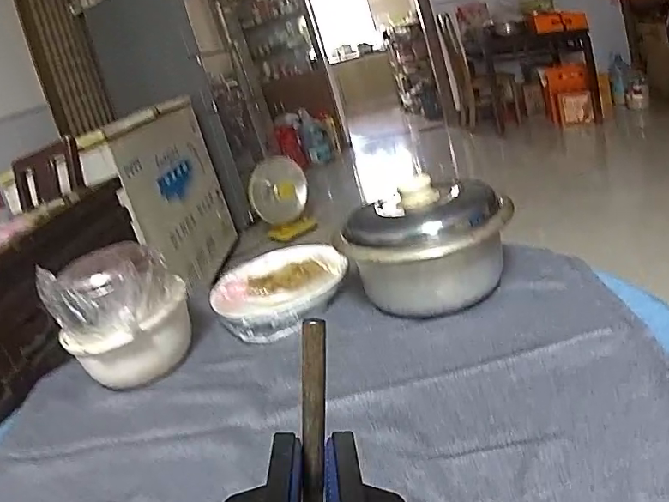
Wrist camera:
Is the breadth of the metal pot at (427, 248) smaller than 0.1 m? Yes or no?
no

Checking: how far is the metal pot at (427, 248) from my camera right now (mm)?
The metal pot at (427, 248) has a depth from the camera of 539 mm.

